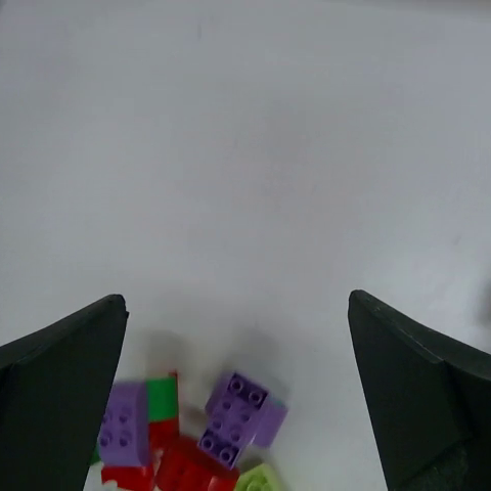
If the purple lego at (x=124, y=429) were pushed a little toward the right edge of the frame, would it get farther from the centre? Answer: no
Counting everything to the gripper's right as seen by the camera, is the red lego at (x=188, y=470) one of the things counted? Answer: no
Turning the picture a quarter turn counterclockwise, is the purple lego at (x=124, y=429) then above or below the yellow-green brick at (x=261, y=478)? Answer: below
